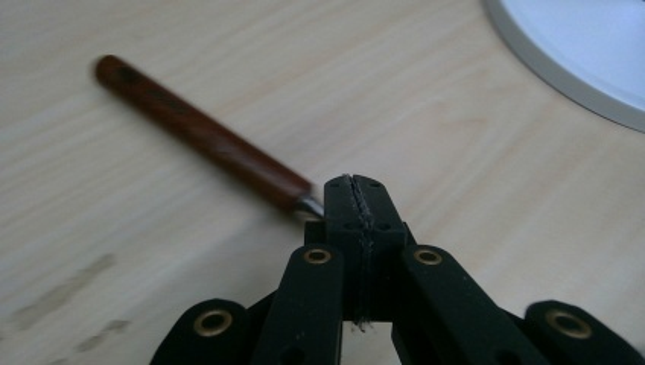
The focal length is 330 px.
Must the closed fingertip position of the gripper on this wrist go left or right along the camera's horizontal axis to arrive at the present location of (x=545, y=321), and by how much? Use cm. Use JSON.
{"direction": "right", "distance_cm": 2.9}

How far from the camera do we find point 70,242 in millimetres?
140

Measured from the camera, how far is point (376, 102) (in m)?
0.177

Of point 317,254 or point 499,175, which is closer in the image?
point 317,254

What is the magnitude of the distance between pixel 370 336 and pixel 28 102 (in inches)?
7.89

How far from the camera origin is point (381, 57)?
19.0 centimetres

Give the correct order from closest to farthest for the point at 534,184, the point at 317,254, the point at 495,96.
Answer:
1. the point at 317,254
2. the point at 534,184
3. the point at 495,96

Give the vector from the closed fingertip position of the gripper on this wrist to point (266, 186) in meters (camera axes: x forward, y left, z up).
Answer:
(0.029, 0.034, 0.006)

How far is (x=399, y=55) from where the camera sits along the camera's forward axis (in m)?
0.192

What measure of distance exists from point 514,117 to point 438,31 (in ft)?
0.231

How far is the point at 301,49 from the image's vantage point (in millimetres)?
190

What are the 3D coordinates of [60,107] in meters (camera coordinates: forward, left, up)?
(0.167, 0.134, 0.039)

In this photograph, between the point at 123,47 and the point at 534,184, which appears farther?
the point at 123,47

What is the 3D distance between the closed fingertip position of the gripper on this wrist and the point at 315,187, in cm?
4.4

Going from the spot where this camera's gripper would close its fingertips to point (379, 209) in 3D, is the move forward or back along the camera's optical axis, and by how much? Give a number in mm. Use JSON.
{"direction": "back", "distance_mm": 28}

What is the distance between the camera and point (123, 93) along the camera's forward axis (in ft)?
0.517

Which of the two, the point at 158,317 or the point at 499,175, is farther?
the point at 499,175

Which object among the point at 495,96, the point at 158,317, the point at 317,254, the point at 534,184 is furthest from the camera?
the point at 495,96

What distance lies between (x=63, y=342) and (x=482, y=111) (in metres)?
0.218

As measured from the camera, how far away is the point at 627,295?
0.142m

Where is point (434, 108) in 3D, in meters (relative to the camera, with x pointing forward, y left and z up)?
(0.178, -0.060, 0.040)

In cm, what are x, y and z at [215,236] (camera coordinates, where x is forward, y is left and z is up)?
(14.4, 4.7, -2.3)

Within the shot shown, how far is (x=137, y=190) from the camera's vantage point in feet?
0.496

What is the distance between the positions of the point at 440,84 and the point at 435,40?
0.034m

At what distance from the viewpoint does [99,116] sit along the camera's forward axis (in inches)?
6.53

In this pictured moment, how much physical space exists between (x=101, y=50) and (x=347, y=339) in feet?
0.648

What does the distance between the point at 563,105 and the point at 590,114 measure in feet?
0.049
